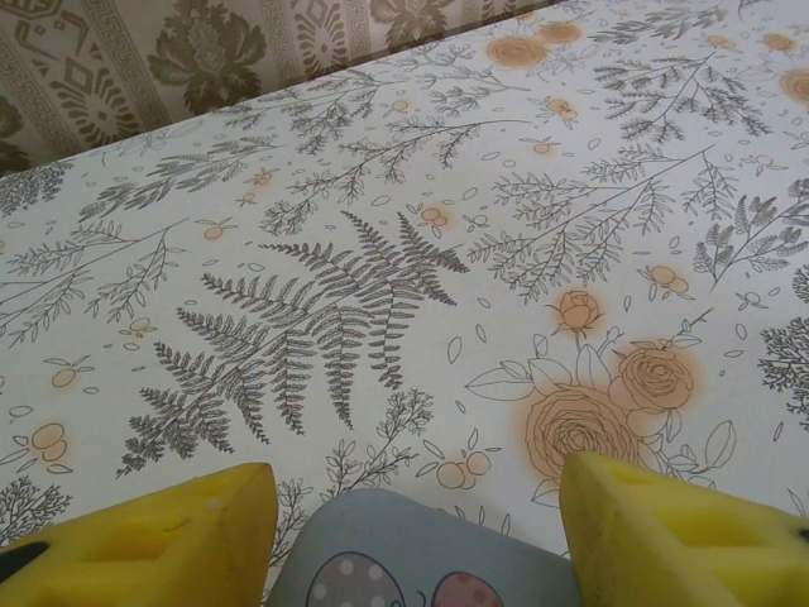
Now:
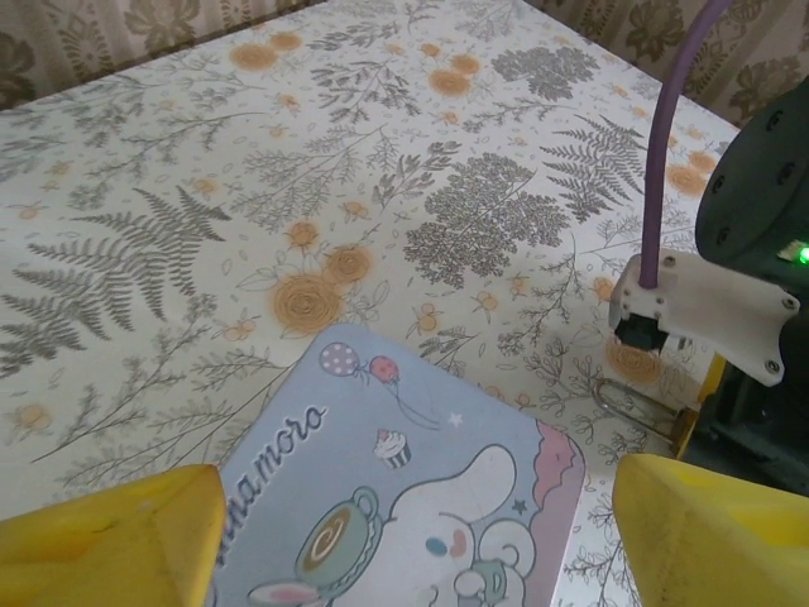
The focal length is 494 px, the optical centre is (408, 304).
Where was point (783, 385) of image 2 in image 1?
out of view
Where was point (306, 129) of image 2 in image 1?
[586, 147]
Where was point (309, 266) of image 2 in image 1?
[586, 369]
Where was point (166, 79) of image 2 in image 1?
[404, 75]
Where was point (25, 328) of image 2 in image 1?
[169, 398]
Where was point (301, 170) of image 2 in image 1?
[578, 206]
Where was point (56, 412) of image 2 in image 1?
hidden
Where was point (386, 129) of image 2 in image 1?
[712, 154]
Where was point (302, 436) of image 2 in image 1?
out of view
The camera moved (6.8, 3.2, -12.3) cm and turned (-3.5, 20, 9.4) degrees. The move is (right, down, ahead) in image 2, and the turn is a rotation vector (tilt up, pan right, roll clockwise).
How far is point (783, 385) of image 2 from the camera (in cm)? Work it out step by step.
Match in image 1: out of view, so can't triangulate
Depth by eye ≈ 21.1 cm
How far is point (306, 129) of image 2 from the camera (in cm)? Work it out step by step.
Match in image 1: (586, 147)
Lens distortion: small
Without the rotation = (586, 147) rotated by (3.5, -20, -9.4) degrees = (380, 110)
Shift in x = 380 − 306 = 74 px
Pixels from centre = 380 − 408 = -28 px
Depth = (focal length × move right − pixels from centre × move ahead) ÷ shift = (494 × 6.8 − (-28) × (-12.3)) ÷ 74 = (3359.2 − 344.4) ÷ 74 = 3014.8 ÷ 74 = 40.7 cm
